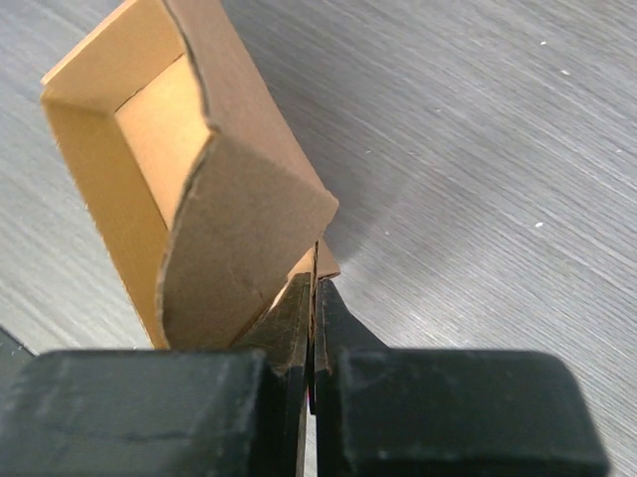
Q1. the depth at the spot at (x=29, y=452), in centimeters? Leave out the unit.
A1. 2.9

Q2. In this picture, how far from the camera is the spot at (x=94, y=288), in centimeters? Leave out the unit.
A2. 28.7

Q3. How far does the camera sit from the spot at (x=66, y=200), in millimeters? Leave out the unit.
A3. 287

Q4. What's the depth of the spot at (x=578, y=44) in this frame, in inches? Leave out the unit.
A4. 8.8

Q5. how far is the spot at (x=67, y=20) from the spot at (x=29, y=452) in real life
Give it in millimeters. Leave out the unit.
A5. 343

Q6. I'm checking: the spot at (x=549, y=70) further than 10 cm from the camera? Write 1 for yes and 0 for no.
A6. 1

